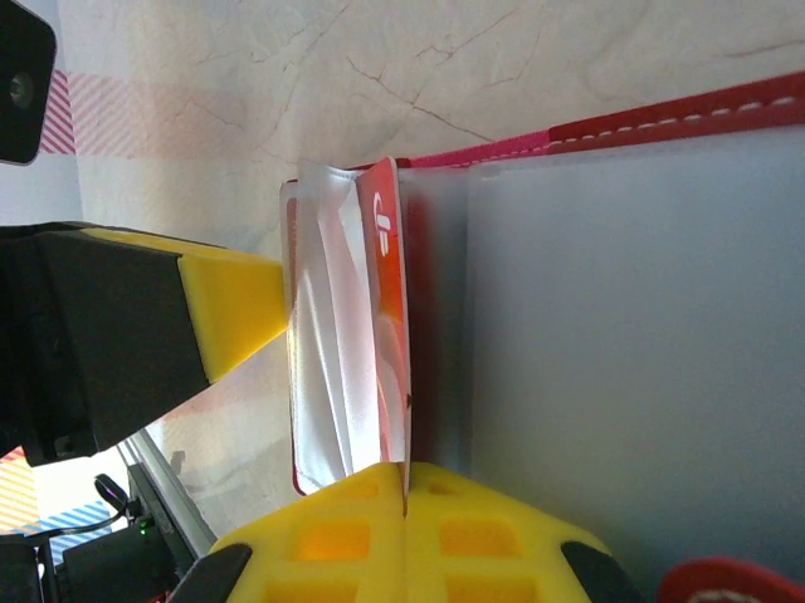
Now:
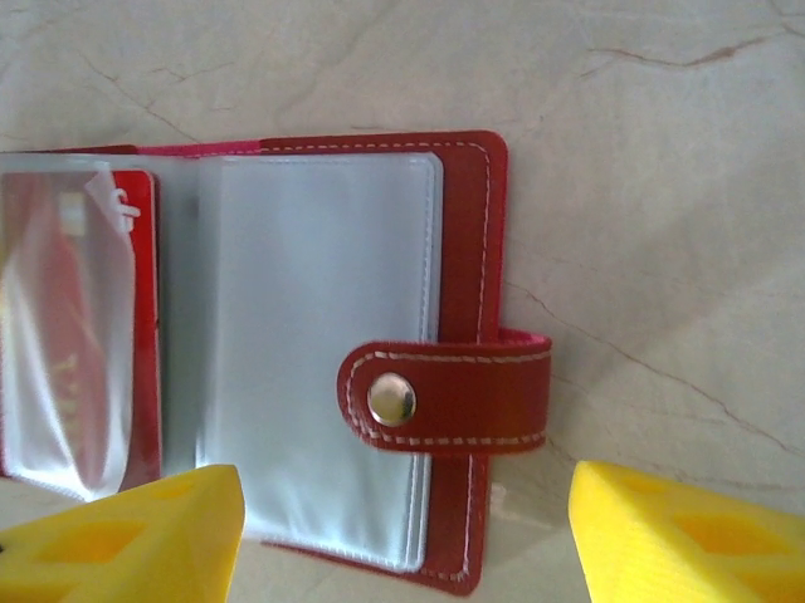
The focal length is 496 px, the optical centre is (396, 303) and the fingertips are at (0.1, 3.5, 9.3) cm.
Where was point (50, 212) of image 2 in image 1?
[317, 243]
